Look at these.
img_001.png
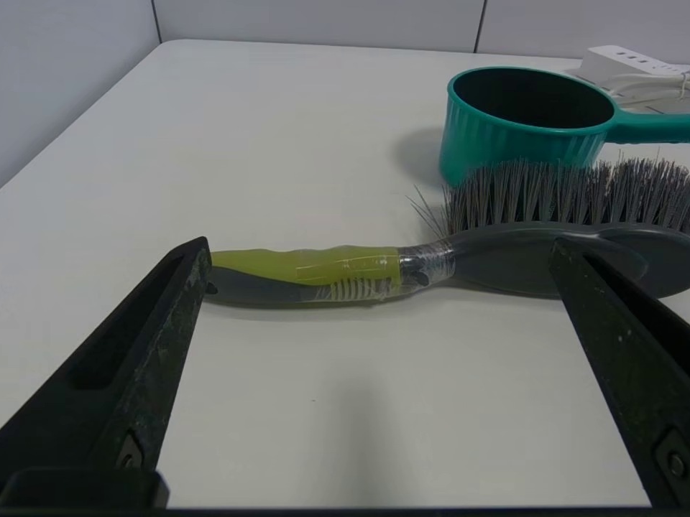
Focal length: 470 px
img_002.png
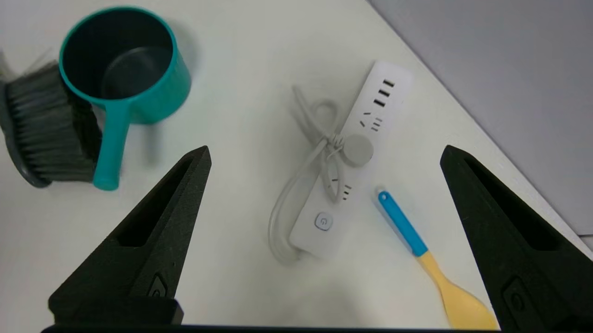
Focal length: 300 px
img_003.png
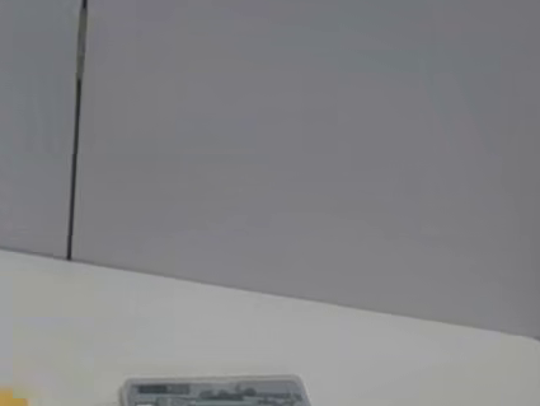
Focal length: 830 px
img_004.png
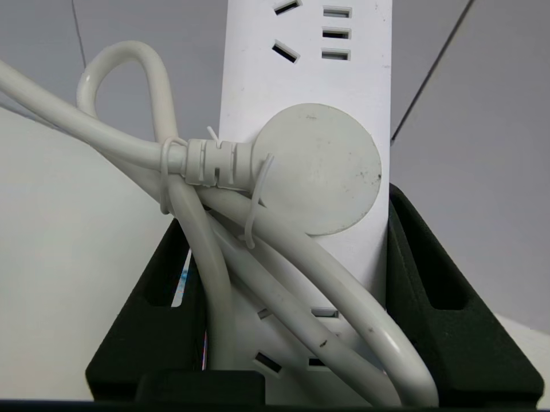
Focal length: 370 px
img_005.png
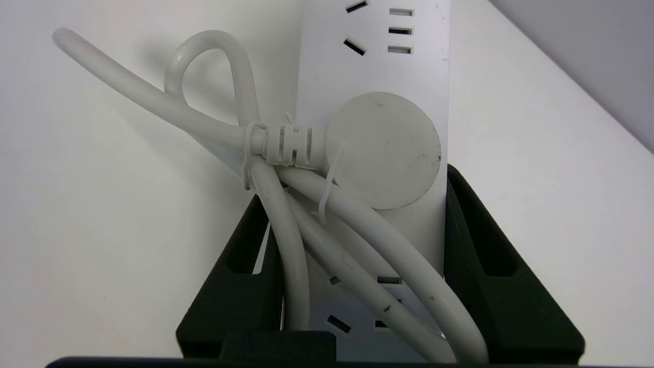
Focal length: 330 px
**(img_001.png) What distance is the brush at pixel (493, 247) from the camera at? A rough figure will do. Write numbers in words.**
twenty-three centimetres

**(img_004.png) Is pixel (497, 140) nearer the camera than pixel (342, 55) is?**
nope

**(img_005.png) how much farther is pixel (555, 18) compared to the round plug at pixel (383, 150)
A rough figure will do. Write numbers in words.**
nine centimetres

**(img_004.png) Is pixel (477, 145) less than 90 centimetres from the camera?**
yep

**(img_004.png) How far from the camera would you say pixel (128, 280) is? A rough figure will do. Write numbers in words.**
forty-seven centimetres

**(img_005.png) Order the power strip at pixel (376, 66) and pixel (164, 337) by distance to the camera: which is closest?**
the power strip at pixel (376, 66)

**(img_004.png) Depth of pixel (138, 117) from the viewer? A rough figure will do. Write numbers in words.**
fifty-three centimetres

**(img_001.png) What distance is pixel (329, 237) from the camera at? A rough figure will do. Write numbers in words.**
thirty centimetres

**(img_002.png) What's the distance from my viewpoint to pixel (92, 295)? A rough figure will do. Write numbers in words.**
six centimetres

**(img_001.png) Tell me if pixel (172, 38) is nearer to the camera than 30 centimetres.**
nope

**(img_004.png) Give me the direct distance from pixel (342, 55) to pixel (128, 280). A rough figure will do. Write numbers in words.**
forty-four centimetres

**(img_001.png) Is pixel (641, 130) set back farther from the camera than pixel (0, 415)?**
yep

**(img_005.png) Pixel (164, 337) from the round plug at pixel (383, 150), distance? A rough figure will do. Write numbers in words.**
thirteen centimetres

